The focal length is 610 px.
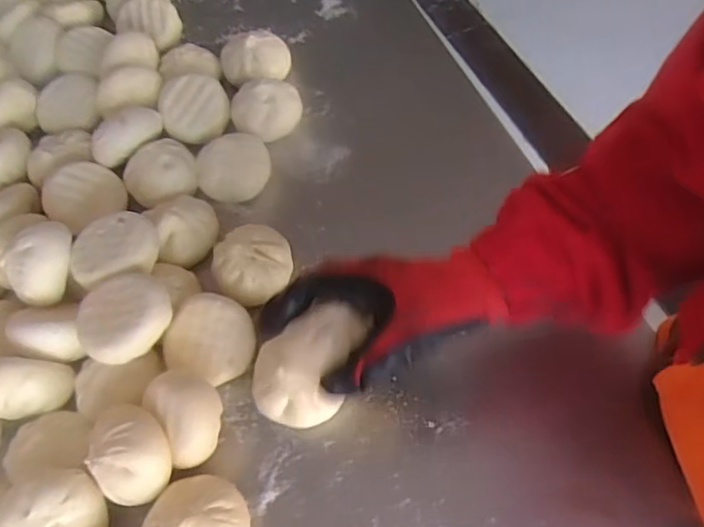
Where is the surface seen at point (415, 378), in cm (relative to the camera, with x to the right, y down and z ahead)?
(5.2, 9.3, 49.7)

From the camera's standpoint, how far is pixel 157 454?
0.448 meters

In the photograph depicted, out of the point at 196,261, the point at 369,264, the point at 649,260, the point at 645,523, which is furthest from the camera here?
the point at 196,261

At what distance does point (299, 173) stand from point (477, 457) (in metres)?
0.331

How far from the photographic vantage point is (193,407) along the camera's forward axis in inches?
18.06

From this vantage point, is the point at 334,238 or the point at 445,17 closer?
the point at 334,238

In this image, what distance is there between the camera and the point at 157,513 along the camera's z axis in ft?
1.453

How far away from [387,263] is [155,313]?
197 mm

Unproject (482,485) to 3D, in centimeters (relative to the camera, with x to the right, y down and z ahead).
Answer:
(10.0, 17.0, 46.7)

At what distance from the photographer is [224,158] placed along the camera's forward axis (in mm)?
597

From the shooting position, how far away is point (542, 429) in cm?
48.0

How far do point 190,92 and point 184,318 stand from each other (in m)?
0.239

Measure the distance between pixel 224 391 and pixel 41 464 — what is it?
0.147 m

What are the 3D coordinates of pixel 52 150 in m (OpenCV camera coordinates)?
(-0.304, -0.115, 0.621)

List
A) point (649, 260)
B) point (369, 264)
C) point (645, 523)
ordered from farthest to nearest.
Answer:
point (645, 523)
point (369, 264)
point (649, 260)

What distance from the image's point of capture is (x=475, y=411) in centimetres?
48.9

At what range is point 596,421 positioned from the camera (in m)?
0.481

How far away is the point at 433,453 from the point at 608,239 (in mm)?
225

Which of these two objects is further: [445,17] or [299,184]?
[445,17]

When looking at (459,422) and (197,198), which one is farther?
(197,198)

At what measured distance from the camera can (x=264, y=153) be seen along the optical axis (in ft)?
2.057

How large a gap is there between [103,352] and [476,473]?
301 millimetres

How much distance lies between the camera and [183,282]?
0.546 metres
